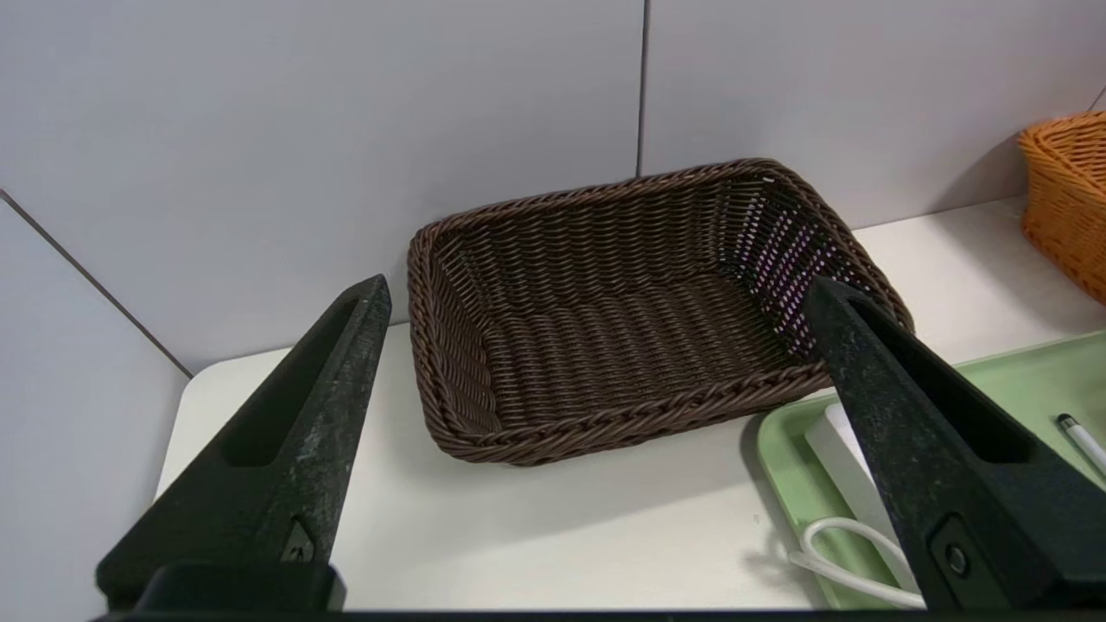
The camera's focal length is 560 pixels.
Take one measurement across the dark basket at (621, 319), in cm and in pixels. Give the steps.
Real size ≈ 29.7 cm
Edge pixels: (414, 356), (871, 260)
Size in pixels = √((871 − 414)² + (356 − 260)²) = 467 px
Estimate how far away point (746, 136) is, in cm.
41.9
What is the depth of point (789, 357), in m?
0.42
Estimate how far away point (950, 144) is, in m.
0.47
